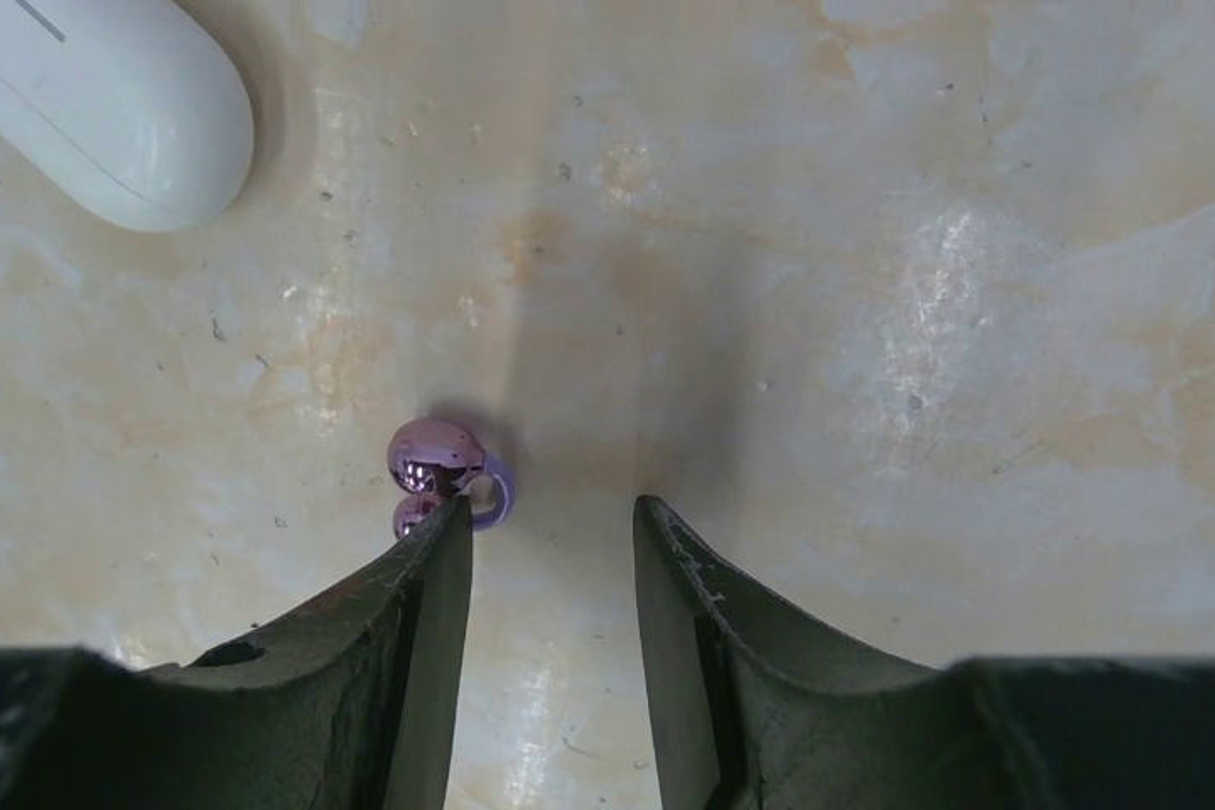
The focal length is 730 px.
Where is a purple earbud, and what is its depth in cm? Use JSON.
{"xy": [439, 459], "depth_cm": 14.8}
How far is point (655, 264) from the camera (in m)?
0.135
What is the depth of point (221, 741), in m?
0.046
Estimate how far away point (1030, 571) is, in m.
0.140
